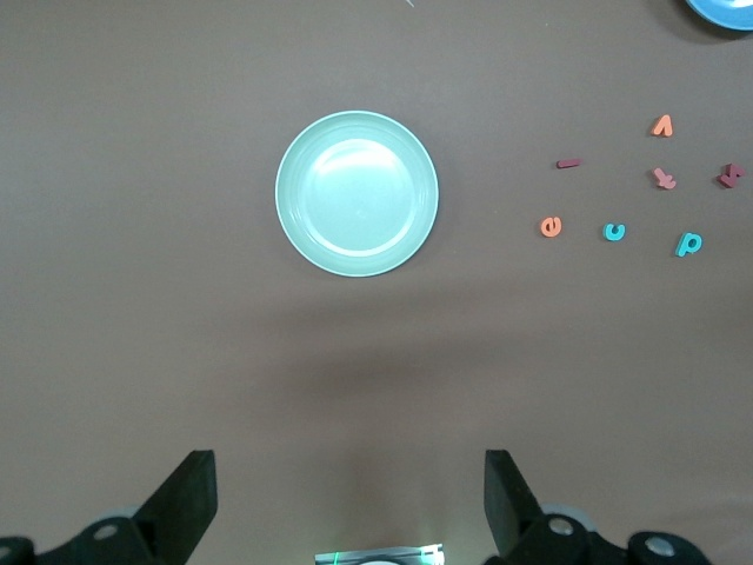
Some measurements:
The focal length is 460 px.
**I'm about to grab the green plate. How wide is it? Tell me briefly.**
Around 0.197 metres, I'd say.

